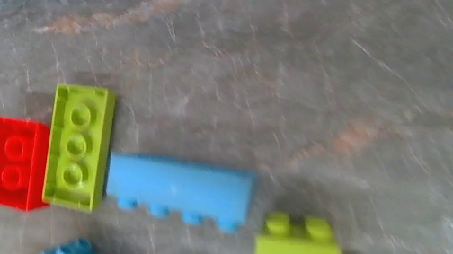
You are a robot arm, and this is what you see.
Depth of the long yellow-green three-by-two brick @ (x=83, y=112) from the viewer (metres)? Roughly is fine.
Around 0.19 m.
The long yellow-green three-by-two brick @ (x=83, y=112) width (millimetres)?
Approximately 33 mm.
